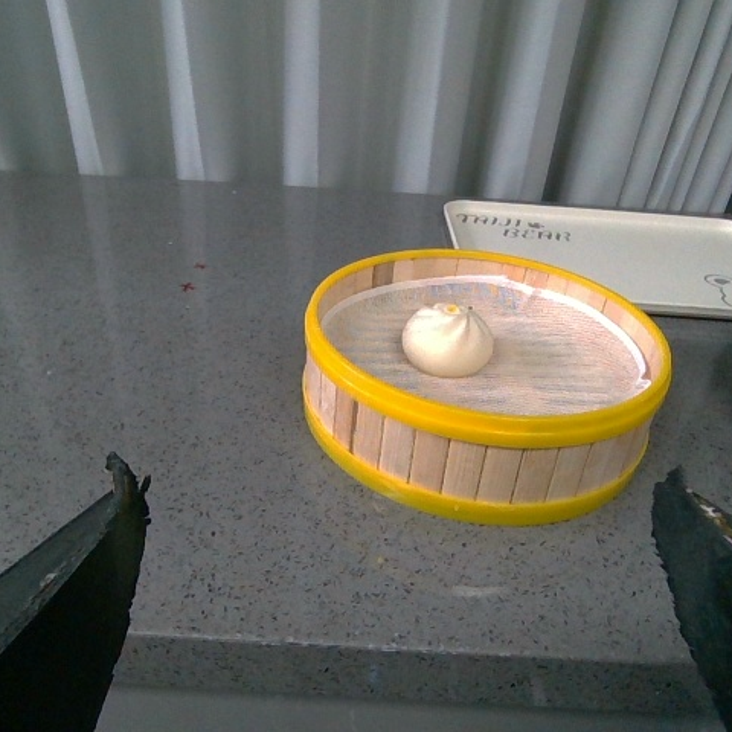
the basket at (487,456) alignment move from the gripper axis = Right: 2in; down: 4in
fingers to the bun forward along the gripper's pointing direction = 10in
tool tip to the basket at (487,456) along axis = 6in
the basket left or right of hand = Right
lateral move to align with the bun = Right: 2in
